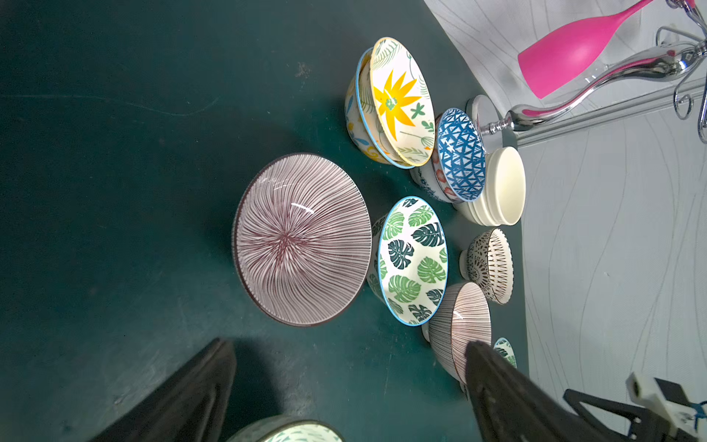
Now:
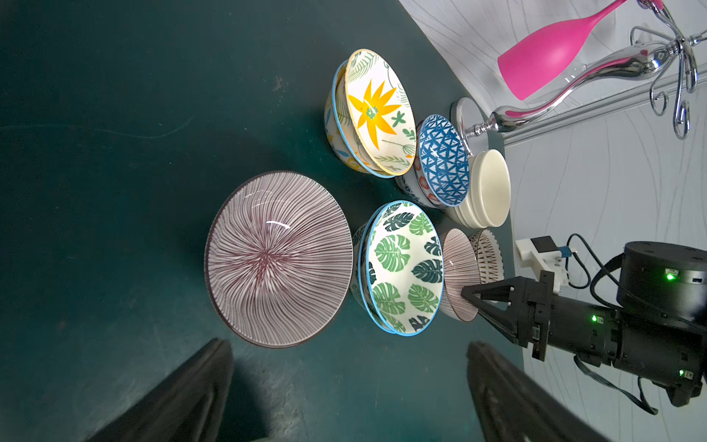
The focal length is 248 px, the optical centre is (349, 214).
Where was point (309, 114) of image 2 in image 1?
[330, 102]
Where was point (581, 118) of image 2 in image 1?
[599, 121]
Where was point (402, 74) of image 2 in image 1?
[423, 66]
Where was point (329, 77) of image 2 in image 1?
[351, 65]
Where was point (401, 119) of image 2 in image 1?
[420, 111]
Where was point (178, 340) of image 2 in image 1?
[200, 315]
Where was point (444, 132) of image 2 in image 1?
[462, 126]
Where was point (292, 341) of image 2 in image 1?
[312, 321]
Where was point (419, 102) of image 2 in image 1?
[437, 96]
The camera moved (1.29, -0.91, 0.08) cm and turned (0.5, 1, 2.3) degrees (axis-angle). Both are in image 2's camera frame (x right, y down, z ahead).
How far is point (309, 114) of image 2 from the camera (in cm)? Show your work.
In image 1: (330, 102)
Lens distortion: small
With the camera's turn undone = (330, 102) rotated by (-0.5, -1, -2.3) degrees = (321, 105)
Parallax in x = 321 - 309 = 12 px
Pixels from centre = 321 - 349 = -28 px
Depth = (focal length × move right - pixels from centre × move ahead) / parallax = (248 × 1.29 - (-28) × 0.08) / 12 = (319.92 - (-2.24)) / 12 = 322.16 / 12 = 26.8 cm
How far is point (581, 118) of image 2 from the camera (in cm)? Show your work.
In image 1: (599, 121)
Lens distortion: small
With the camera's turn undone = (599, 121) rotated by (-0.5, -1, -2.3) degrees = (586, 115)
Parallax in x = 586 - 581 = 5 px, too small to triangulate
Estimated depth ≈ 66.3 cm
